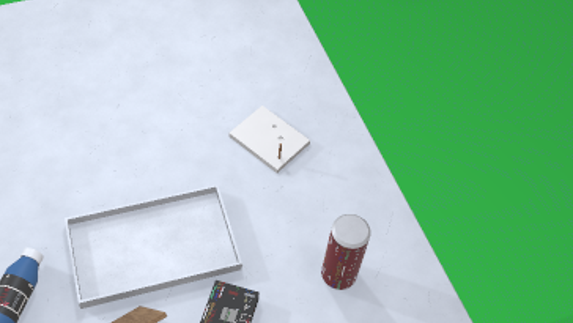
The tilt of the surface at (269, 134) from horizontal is 1°.
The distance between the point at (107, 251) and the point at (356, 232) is 376 mm.
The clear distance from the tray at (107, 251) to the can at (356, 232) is 118 mm.
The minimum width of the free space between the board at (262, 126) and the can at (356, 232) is 174 mm.
